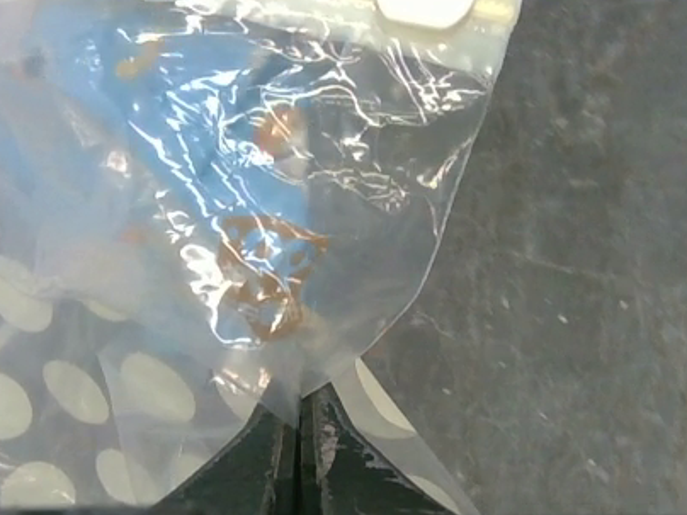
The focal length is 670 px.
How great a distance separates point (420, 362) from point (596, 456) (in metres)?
0.089

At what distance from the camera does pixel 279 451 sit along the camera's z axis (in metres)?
0.097

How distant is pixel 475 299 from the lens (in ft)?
1.061

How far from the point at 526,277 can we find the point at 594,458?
0.086 meters

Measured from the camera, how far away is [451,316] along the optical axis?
326mm

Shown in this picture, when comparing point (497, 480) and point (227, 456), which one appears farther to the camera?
point (497, 480)

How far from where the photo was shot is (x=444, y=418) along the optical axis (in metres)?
0.313

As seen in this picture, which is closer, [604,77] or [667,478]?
[667,478]

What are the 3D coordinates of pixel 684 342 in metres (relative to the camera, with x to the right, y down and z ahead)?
(0.142, 0.036, 0.281)

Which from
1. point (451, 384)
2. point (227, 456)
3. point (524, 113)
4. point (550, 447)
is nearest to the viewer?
point (227, 456)

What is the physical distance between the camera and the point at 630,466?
276 millimetres

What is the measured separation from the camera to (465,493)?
297 mm

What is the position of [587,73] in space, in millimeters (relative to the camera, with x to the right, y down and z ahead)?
(118, -89, 332)

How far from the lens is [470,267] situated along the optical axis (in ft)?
1.078

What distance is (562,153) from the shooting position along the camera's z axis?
326 millimetres

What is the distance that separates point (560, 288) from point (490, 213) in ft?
0.167

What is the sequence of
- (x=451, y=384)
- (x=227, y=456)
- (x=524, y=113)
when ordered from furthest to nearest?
(x=524, y=113)
(x=451, y=384)
(x=227, y=456)

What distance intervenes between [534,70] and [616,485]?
7.94 inches

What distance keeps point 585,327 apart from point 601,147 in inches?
3.39

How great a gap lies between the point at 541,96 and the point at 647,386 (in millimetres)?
149

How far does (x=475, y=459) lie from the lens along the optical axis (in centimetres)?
30.2

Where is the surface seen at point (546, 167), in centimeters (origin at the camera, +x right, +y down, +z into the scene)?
(9.8, -4.3, 32.8)

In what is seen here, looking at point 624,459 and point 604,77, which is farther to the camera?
point 604,77
